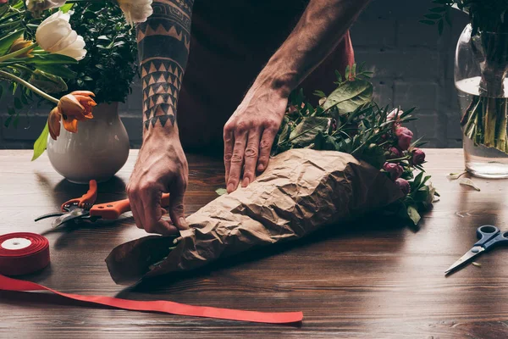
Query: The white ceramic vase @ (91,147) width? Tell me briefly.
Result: The white ceramic vase @ (91,147): about 0.13 meters.
